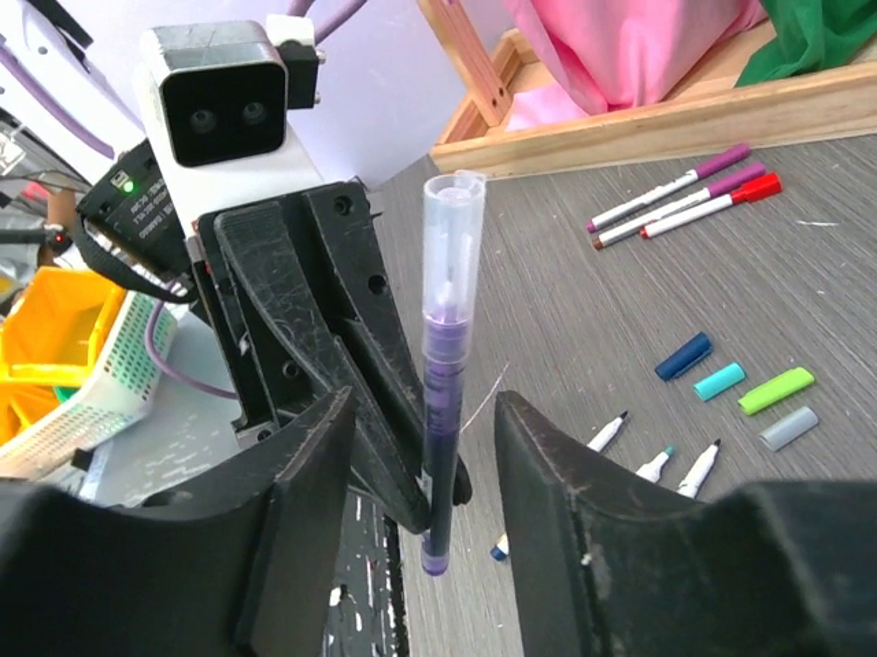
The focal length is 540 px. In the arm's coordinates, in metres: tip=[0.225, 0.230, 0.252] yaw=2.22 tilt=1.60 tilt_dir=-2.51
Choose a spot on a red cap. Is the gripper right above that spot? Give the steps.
Red cap: at (765, 185)
Where the gripper would land: (636, 611)
Offset right in the image ≈ 0.171 m
Offset up in the image ≈ 0.270 m
Image right, in the arm's axes = (cos(yaw), sin(yaw)) = (cos(2.22), sin(2.22)) = (-0.605, 0.797)
Image up, in the arm's axes = (-sin(yaw), cos(yaw)) = (-0.797, -0.605)
Move = offset right * image right + offset up * image up = 0.171 * (-0.605, 0.797) + 0.270 * (-0.797, -0.605) = (-0.319, -0.027) m
Target = tip + move = (0.225, 0.230) + (-0.319, -0.027) = (-0.094, 0.203) m
Distance to move = sqrt((-0.319)^2 + (-0.027)^2) = 0.320 m
Lined up (within 0.02 m)? 0.320 >= 0.02, so no
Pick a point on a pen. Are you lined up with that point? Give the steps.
Pen: at (732, 156)
Where the gripper would land: (636, 611)
Offset right in the image ≈ 0.165 m
Offset up in the image ≈ 0.319 m
Image right, in the arm's axes = (cos(yaw), sin(yaw)) = (cos(2.22), sin(2.22)) = (-0.605, 0.797)
Image up, in the arm's axes = (-sin(yaw), cos(yaw)) = (-0.797, -0.605)
Move = offset right * image right + offset up * image up = 0.165 * (-0.605, 0.797) + 0.319 * (-0.797, -0.605) = (-0.354, -0.061) m
Target = tip + move = (0.225, 0.230) + (-0.354, -0.061) = (-0.129, 0.169) m
Distance to move = sqrt((-0.354)^2 + (-0.061)^2) = 0.359 m
Lined up (within 0.02 m)? 0.359 >= 0.02, so no
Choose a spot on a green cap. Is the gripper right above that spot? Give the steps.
Green cap: at (796, 379)
Where the gripper would land: (636, 611)
Offset right in the image ≈ 0.126 m
Offset up in the image ≈ 0.106 m
Image right, in the arm's axes = (cos(yaw), sin(yaw)) = (cos(2.22), sin(2.22)) = (-0.605, 0.797)
Image up, in the arm's axes = (-sin(yaw), cos(yaw)) = (-0.797, -0.605)
Move = offset right * image right + offset up * image up = 0.126 * (-0.605, 0.797) + 0.106 * (-0.797, -0.605) = (-0.161, 0.036) m
Target = tip + move = (0.225, 0.230) + (-0.161, 0.036) = (0.064, 0.266) m
Distance to move = sqrt((-0.161)^2 + 0.036^2) = 0.165 m
Lined up (within 0.02 m)? 0.165 >= 0.02, so no
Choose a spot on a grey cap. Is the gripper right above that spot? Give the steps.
Grey cap: at (802, 420)
Where the gripper would land: (636, 611)
Offset right in the image ≈ 0.119 m
Offset up in the image ≈ 0.082 m
Image right, in the arm's axes = (cos(yaw), sin(yaw)) = (cos(2.22), sin(2.22)) = (-0.605, 0.797)
Image up, in the arm's axes = (-sin(yaw), cos(yaw)) = (-0.797, -0.605)
Move = offset right * image right + offset up * image up = 0.119 * (-0.605, 0.797) + 0.082 * (-0.797, -0.605) = (-0.137, 0.045) m
Target = tip + move = (0.225, 0.230) + (-0.137, 0.045) = (0.088, 0.275) m
Distance to move = sqrt((-0.137)^2 + 0.045^2) = 0.144 m
Lined up (within 0.02 m)? 0.144 >= 0.02, so no
